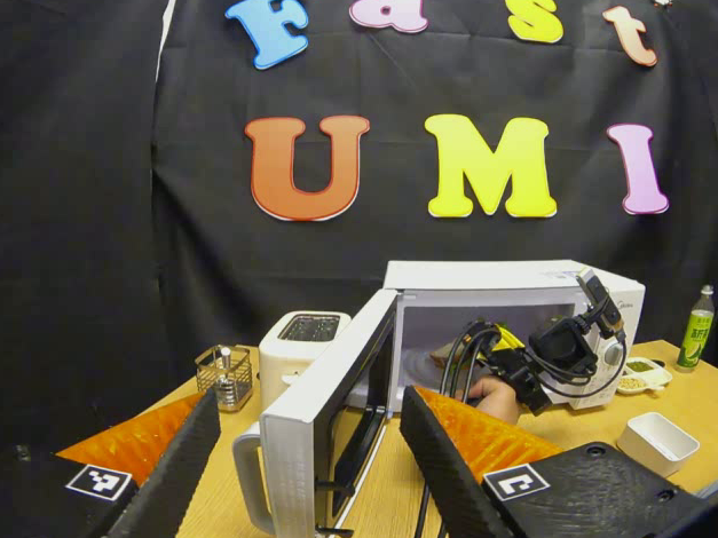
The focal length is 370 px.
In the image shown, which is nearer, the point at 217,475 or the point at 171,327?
the point at 217,475

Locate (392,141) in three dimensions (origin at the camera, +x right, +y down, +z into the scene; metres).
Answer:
(0.086, -0.349, 0.839)

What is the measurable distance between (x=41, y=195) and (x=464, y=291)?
811 millimetres

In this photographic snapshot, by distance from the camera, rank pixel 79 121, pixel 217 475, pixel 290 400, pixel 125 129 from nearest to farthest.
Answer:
pixel 290 400
pixel 217 475
pixel 79 121
pixel 125 129

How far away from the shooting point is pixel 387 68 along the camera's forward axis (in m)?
0.816

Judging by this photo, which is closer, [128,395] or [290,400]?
[290,400]

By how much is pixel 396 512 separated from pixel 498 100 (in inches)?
38.82

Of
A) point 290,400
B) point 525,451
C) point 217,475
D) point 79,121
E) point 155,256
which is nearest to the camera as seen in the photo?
point 525,451

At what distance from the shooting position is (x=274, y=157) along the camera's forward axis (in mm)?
830

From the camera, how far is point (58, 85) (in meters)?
0.499

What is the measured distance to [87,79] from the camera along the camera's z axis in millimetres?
562

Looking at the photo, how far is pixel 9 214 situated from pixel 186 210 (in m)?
0.441

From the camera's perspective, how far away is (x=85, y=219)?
63.7 cm

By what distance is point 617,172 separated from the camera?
2.541 feet

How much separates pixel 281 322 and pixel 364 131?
56.7 cm

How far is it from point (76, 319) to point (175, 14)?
1008 mm

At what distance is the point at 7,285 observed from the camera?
1.563 feet

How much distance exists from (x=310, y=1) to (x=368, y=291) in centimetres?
93.9

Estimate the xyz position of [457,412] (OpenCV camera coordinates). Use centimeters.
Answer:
(4.0, 6.5, 13.2)

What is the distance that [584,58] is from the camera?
74.5 cm

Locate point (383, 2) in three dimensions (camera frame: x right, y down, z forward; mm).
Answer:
(94, -845, 777)

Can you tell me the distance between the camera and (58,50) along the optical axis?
46.4cm

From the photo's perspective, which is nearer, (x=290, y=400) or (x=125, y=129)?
(x=290, y=400)
